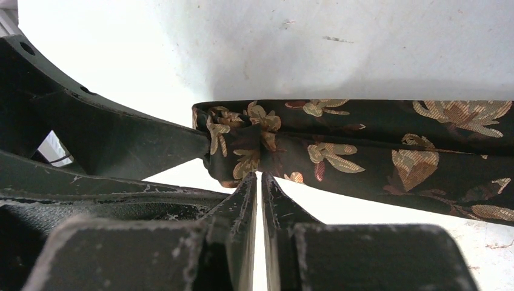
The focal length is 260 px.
To be in line with the fabric at 416,154, the fingertips should slide 3 inches to the right.
The distance from the camera to the fabric at 416,154 comes out to 5 inches.
